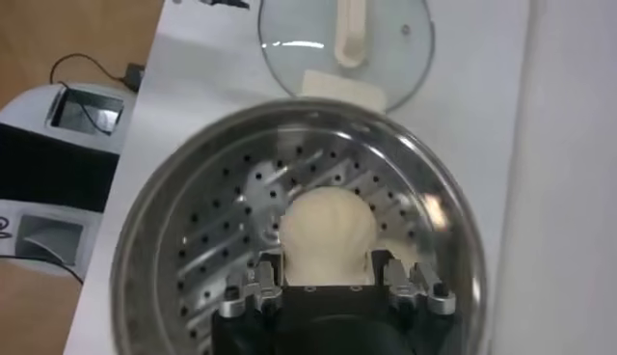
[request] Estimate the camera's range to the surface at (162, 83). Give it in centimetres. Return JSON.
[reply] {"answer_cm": 48}
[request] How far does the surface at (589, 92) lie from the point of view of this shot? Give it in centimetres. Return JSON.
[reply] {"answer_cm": 41}
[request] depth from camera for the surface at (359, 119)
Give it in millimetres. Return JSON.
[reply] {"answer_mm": 276}
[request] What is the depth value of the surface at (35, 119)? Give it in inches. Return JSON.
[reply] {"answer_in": 35}
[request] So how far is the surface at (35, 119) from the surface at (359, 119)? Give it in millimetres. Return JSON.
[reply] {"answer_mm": 1048}
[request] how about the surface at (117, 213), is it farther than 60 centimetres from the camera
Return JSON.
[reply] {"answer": false}
